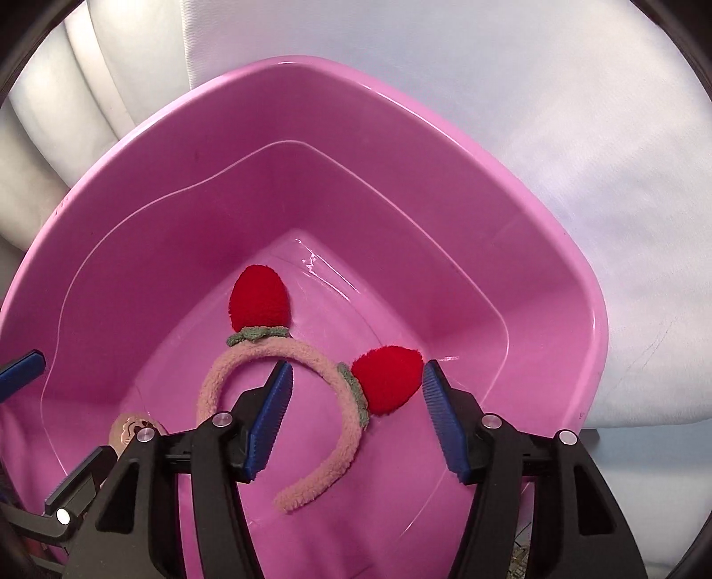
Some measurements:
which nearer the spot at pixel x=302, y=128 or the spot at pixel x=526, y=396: spot at pixel x=526, y=396
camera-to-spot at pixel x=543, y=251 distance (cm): 10.4
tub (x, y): x=512, y=214
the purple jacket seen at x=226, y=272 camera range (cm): No purple jacket visible
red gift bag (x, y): Red gift bag not visible
